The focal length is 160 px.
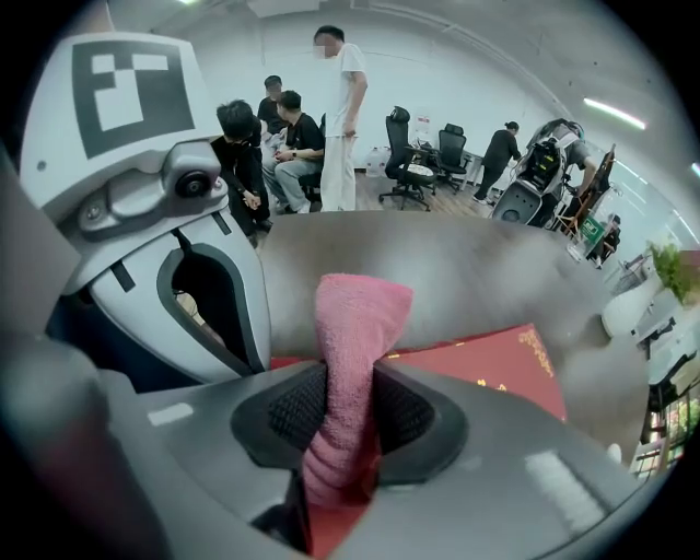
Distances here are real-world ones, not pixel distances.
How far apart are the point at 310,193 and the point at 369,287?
80.45 inches

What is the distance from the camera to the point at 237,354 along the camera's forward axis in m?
0.085

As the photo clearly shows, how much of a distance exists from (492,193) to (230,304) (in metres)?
4.180

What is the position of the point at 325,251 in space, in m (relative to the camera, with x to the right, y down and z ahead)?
(-0.039, -0.046, 0.254)

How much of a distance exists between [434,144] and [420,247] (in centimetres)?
329.3

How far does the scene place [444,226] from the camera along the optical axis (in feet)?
1.038

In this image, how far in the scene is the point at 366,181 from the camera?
247.3 centimetres

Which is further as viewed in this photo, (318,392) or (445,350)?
(445,350)

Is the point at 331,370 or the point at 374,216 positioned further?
the point at 374,216

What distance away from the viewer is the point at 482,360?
10.7 centimetres

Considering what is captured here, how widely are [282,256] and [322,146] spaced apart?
1545 millimetres

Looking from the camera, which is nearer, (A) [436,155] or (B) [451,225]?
(B) [451,225]

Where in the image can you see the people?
[278,136]

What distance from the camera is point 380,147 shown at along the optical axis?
2.327 metres

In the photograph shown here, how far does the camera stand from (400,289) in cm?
12.0

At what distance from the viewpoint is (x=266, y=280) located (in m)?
0.214

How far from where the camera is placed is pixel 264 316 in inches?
3.88

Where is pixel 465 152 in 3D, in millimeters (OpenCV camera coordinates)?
(2050, -2271, 2137)

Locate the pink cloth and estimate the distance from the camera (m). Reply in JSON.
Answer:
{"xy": [358, 318], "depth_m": 0.105}
